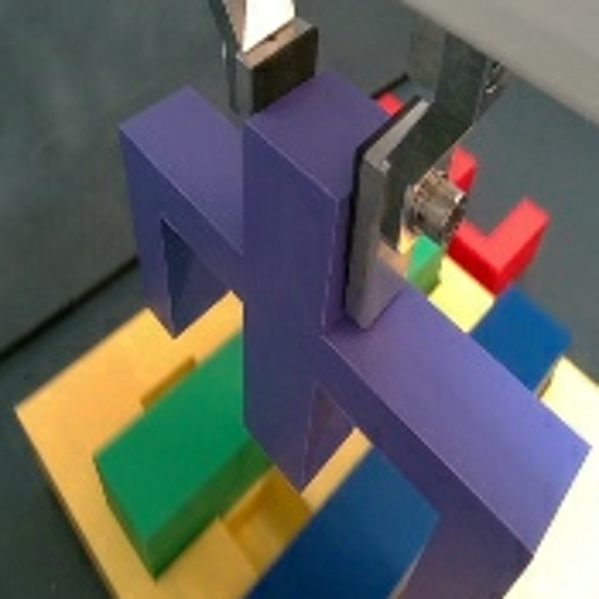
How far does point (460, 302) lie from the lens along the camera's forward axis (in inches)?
12.21

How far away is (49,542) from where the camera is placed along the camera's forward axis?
0.27 meters

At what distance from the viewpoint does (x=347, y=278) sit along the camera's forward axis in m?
0.14

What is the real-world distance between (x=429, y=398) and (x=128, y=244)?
29.0 centimetres

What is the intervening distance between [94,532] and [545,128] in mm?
469

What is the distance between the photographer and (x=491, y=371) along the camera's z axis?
0.459 ft

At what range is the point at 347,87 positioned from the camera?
5.59 inches

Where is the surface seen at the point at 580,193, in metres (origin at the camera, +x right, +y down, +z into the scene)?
(0.238, -0.067, 0.462)

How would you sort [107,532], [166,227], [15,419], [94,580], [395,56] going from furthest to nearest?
[395,56] > [15,419] > [94,580] > [107,532] > [166,227]

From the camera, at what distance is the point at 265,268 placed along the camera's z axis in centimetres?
14.7

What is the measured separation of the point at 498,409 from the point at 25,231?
12.12 inches

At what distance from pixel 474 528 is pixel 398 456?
0.02 metres

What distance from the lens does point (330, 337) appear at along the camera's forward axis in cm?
14.0

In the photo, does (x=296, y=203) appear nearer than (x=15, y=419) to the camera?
Yes

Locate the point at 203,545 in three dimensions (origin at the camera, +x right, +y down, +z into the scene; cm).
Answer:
(-4.1, 8.0, 22.5)

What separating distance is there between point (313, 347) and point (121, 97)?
28.7 centimetres

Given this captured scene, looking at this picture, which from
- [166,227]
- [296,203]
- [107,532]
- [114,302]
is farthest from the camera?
[114,302]

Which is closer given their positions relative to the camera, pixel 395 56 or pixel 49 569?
pixel 49 569

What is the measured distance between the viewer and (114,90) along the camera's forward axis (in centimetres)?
37.4

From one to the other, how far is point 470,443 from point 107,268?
29.8 centimetres

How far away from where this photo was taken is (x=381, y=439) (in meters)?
0.14

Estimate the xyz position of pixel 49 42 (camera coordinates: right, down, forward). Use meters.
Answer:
(-0.162, -0.125, 0.351)
